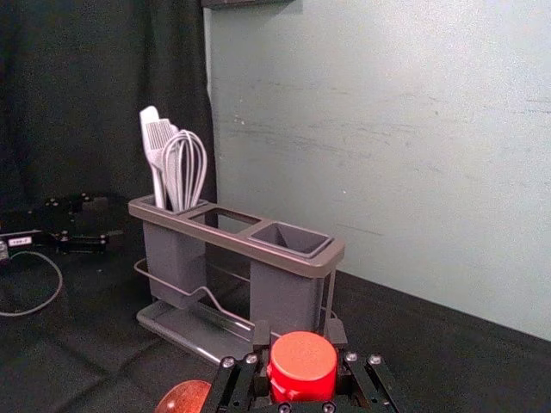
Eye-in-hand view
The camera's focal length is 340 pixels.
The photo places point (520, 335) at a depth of 42.7 centimetres.
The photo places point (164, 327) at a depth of 39.2 centimetres.
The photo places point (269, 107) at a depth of 88.1 centimetres.
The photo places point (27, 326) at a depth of 41.0 centimetres.
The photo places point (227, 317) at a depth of 42.0 centimetres.
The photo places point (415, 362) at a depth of 38.7 centimetres.
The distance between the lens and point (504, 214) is 66.2 centimetres.
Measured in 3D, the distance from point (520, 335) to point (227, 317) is 37.2 centimetres.
